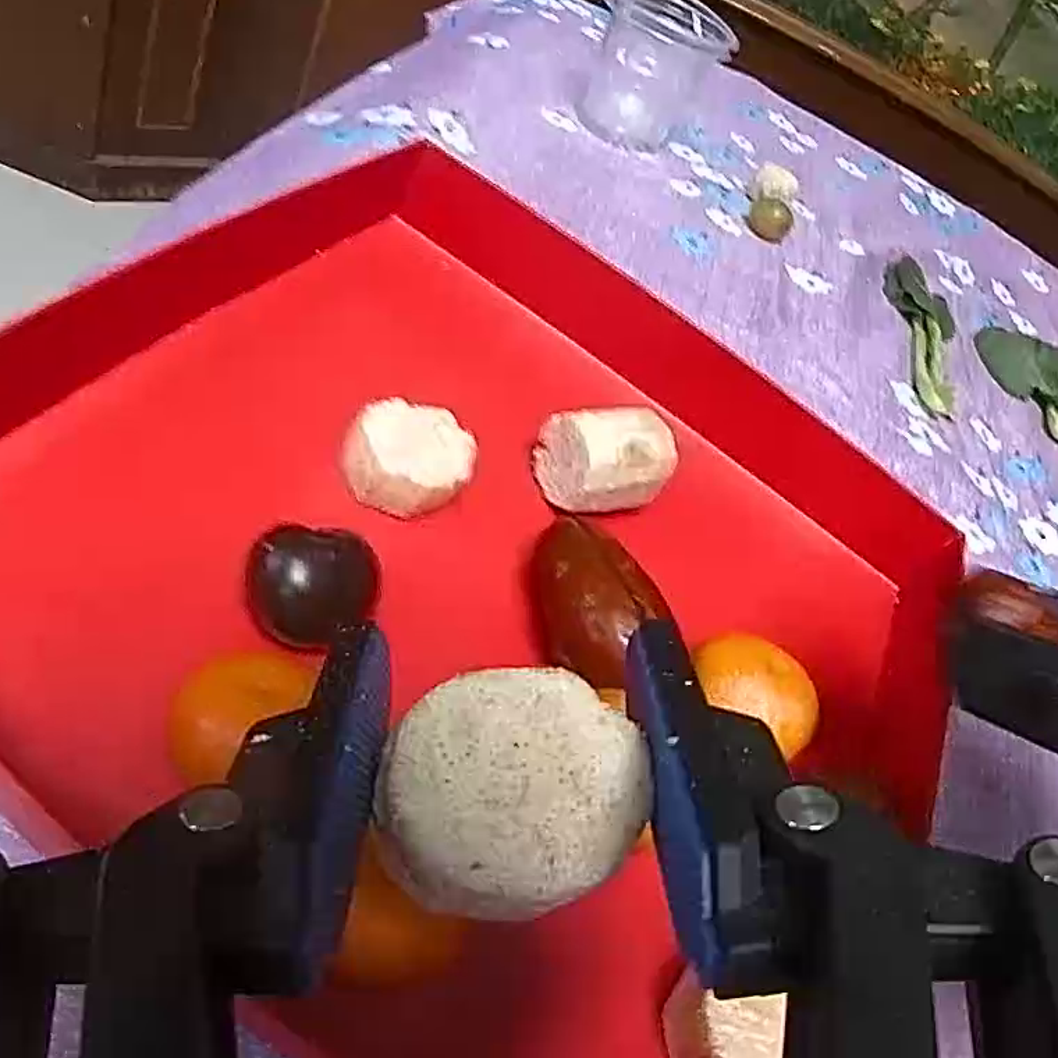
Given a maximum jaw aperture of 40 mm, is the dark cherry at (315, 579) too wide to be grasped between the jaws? nope
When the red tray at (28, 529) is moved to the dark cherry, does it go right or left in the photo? right
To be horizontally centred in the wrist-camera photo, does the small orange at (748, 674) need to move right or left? left
